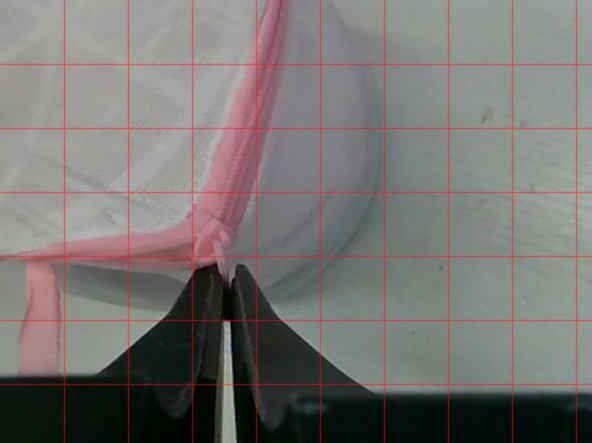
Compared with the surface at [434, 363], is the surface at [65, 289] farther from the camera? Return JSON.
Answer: {"answer": true}
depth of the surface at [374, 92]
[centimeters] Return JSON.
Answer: {"answer_cm": 28.7}
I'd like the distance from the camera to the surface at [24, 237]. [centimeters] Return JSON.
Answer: {"answer_cm": 16.3}
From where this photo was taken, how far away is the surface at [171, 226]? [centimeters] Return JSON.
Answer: {"answer_cm": 14.7}
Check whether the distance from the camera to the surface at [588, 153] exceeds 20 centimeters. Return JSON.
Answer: {"answer": true}
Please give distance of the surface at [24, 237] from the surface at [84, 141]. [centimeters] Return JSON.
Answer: {"answer_cm": 3.1}
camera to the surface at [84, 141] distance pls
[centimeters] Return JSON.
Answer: {"answer_cm": 16.3}
